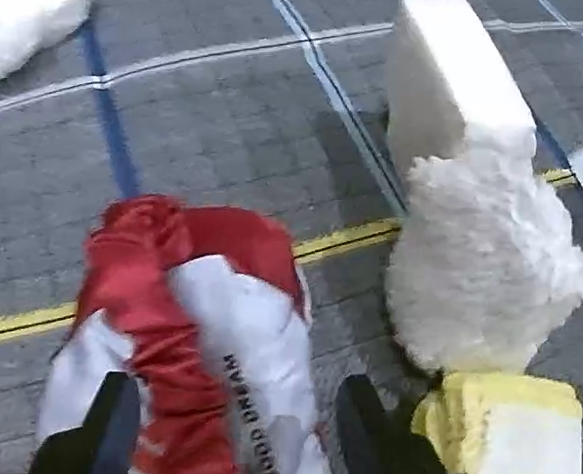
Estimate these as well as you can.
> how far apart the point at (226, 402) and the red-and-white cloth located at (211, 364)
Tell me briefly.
They're about 1.2 centimeters apart.
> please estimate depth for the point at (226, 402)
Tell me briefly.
About 14.5 centimeters from the camera.
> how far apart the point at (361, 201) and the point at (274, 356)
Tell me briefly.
About 8.7 centimeters.
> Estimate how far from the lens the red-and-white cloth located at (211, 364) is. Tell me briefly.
About 14.8 centimeters from the camera.
